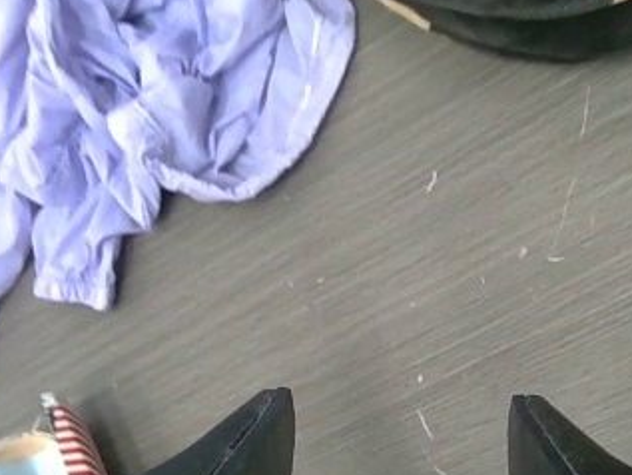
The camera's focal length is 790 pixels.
### Tell me which of the spot at pixel column 583, row 250 and the spot at pixel column 447, row 144 is more distant from the lens.
The spot at pixel column 447, row 144.

### Tell me which of the spot at pixel column 166, row 418 and the spot at pixel column 401, row 430 is more distant from the lens.
The spot at pixel column 166, row 418.

### The spot at pixel column 244, row 234 — depth?
Approximately 512 mm.

### How far is the spot at pixel column 234, row 364 away from the spot at pixel column 256, row 64?
Approximately 195 mm.

